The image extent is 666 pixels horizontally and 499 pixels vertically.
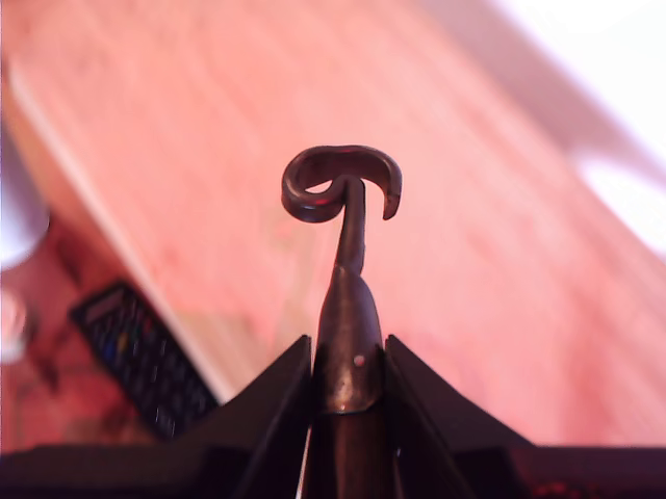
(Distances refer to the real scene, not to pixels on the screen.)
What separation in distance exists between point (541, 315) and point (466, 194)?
0.086 metres

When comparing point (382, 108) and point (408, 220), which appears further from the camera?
point (382, 108)

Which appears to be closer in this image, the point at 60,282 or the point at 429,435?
the point at 429,435

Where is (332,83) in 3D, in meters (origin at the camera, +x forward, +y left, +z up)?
(0.312, 0.004, 0.109)

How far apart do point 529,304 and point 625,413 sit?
77 mm

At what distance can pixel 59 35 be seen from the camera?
0.268 meters

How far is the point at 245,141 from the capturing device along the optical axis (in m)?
0.278

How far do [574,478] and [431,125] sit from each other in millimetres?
290

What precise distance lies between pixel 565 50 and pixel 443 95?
0.189 m

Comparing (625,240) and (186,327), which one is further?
(625,240)

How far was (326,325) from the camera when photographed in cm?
12.2

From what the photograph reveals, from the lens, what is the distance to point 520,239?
29.6cm

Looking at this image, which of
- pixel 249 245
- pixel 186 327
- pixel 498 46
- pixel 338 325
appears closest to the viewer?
pixel 338 325

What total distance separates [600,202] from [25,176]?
386 mm

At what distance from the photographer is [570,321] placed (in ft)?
0.918

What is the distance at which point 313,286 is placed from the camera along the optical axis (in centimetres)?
25.1

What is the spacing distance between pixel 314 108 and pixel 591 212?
196mm

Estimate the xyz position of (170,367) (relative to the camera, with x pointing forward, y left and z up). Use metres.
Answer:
(0.327, 0.116, -0.082)

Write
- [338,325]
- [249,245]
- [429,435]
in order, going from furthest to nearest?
[249,245], [338,325], [429,435]

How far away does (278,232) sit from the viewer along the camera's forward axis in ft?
0.852

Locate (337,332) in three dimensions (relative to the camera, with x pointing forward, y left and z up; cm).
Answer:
(11.8, 0.0, -2.1)

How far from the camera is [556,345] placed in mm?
271

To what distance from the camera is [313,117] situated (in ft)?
0.980
